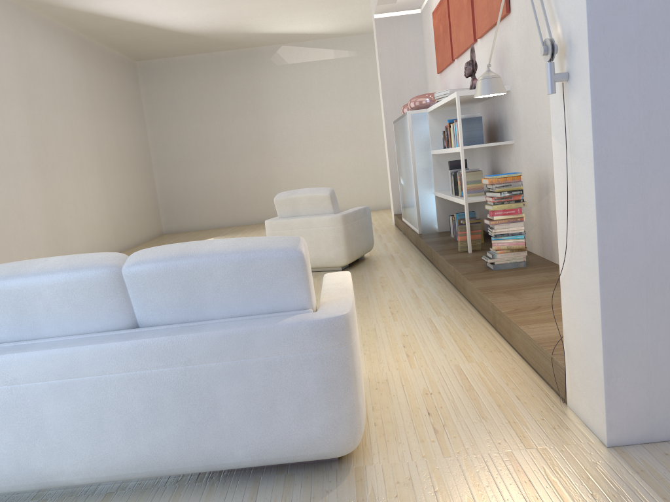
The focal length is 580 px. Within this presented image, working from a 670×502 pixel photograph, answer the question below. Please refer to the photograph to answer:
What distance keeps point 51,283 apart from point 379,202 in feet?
34.5

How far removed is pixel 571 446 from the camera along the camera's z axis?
2049 mm

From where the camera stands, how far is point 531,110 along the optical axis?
4446 mm

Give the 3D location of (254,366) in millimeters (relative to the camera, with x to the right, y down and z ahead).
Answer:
(-274, 391, 1966)

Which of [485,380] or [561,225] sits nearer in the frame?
[561,225]

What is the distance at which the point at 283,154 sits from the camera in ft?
39.8

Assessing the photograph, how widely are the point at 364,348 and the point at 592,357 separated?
1.52 metres

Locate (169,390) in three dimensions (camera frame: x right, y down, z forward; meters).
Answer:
(-0.56, 0.48, 1.98)

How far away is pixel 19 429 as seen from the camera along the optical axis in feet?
6.57

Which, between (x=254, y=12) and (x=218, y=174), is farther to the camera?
(x=218, y=174)

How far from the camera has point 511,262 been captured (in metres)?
4.29

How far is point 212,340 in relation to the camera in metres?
1.95

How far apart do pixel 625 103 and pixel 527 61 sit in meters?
2.82

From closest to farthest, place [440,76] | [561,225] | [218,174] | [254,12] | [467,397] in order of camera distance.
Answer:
[561,225] < [467,397] < [440,76] < [254,12] < [218,174]

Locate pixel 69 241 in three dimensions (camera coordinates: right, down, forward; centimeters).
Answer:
(-371, -13, 810)

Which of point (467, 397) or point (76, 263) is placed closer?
point (76, 263)

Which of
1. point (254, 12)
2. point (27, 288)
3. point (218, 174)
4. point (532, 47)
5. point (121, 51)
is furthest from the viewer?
point (218, 174)

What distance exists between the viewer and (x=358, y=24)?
10.9 meters

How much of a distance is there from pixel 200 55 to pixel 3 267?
10687mm

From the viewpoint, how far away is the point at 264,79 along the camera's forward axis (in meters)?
11.9

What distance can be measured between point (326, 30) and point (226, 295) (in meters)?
10.00

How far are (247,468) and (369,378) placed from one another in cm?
92

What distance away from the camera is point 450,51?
6.89m
